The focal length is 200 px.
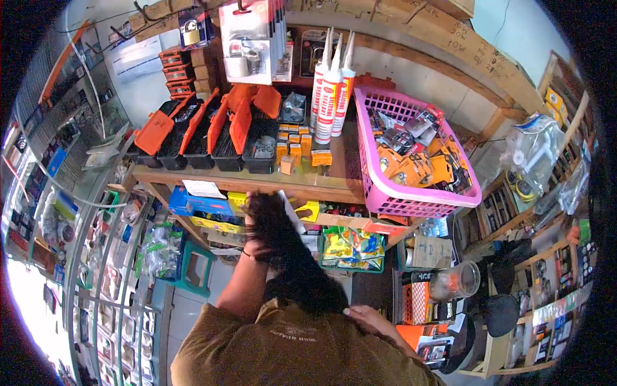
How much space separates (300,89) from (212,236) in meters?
0.798

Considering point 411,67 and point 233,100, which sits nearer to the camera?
point 233,100

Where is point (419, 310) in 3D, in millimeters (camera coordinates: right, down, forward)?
(500, 482, 622)

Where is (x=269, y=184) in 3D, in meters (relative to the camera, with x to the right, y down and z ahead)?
(-0.080, -0.032, 0.502)

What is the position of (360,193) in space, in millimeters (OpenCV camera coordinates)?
(154, -8, 497)

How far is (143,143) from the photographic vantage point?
38.8cm

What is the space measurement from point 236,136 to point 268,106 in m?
0.183

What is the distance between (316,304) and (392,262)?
614mm

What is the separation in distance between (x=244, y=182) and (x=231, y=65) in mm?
334

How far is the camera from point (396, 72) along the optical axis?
21.28 inches

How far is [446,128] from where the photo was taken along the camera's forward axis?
463 mm

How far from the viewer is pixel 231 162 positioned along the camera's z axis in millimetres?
466

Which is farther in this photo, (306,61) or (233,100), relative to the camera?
(306,61)

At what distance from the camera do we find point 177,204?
26.17 inches

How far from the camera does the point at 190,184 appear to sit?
499mm

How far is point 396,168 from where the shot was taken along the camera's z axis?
0.474 metres

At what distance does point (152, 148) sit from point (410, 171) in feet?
2.280

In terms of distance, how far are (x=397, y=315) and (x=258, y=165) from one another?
0.852m

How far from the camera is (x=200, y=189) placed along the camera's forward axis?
511 mm

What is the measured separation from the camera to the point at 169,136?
1.568 feet
